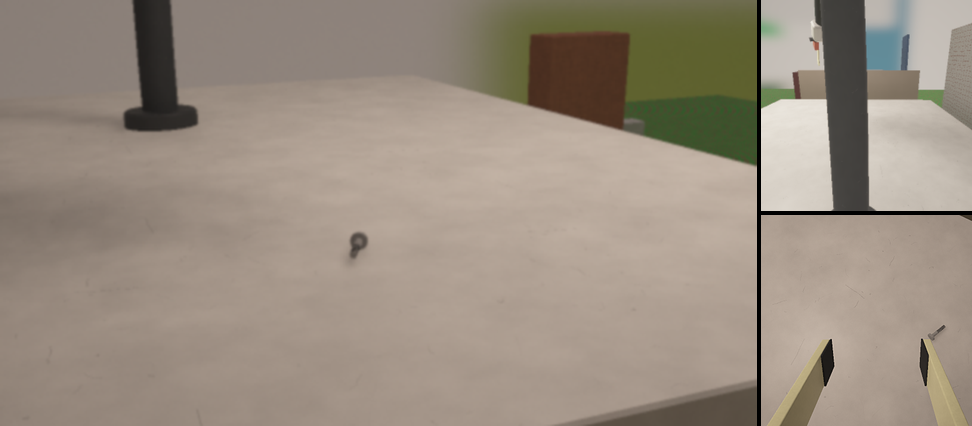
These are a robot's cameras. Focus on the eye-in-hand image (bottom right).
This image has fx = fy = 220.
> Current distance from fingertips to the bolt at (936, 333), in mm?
227 millimeters
